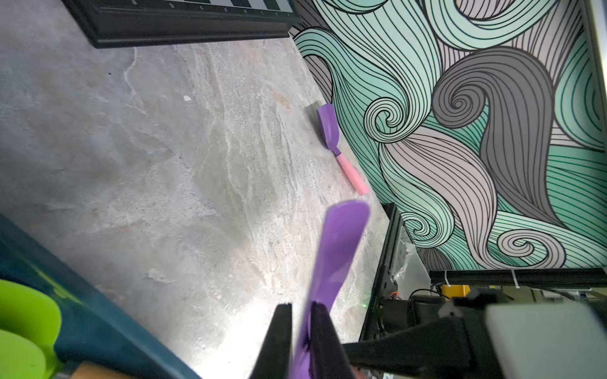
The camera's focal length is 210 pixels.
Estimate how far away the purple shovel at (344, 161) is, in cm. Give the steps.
True span: about 19.7 cm
Edge pixels: (321, 106), (359, 195)
Apparent span = sqrt((359 - 321)^2 + (195 - 106)^2) = 97 px
Depth = focal length * true span / apparent span = 210 * 19.7 / 97 = 42.6 cm
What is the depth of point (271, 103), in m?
0.366
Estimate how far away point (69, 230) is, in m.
0.165
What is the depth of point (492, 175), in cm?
49.2
